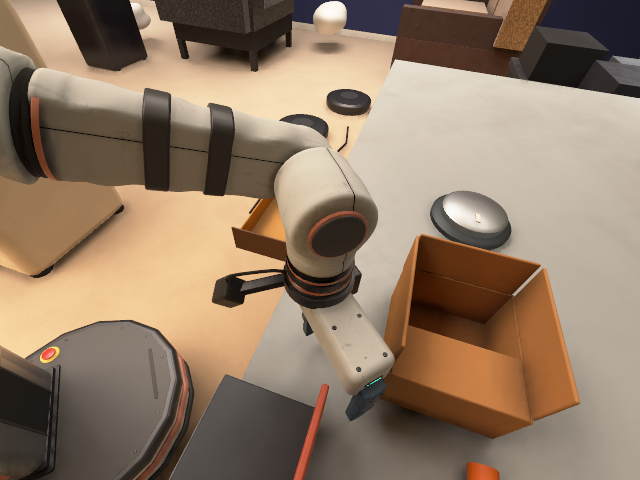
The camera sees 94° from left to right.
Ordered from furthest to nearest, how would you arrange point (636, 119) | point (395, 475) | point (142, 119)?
point (636, 119) → point (395, 475) → point (142, 119)

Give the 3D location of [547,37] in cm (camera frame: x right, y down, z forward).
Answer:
(120.2, -107.0, 157.0)

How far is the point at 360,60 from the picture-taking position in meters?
3.566

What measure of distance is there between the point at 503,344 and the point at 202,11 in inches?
139.97

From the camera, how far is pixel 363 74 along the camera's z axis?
10.669 feet

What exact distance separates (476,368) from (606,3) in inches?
199.02

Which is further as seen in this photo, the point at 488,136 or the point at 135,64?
the point at 135,64

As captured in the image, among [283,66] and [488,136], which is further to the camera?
[283,66]

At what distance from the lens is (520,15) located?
232.0 centimetres

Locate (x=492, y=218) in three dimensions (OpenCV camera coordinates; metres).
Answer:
(0.315, -0.039, 0.542)

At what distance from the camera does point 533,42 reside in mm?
1707

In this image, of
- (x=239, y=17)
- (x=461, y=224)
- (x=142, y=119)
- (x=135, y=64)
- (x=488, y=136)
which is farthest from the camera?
(x=135, y=64)

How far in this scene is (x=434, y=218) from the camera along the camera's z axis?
572 mm

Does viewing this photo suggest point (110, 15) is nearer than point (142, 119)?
No

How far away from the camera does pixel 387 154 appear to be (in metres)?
0.738

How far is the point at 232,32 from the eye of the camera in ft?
9.623

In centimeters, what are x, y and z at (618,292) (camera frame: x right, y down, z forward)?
(49.1, 8.6, 48.9)

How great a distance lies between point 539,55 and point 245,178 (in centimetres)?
202.7

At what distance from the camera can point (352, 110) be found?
2.514 metres

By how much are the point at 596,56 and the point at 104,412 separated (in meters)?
2.484

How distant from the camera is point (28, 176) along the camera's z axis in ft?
0.585

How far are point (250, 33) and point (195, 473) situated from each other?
348.0cm

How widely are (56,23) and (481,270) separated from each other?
19.250 ft
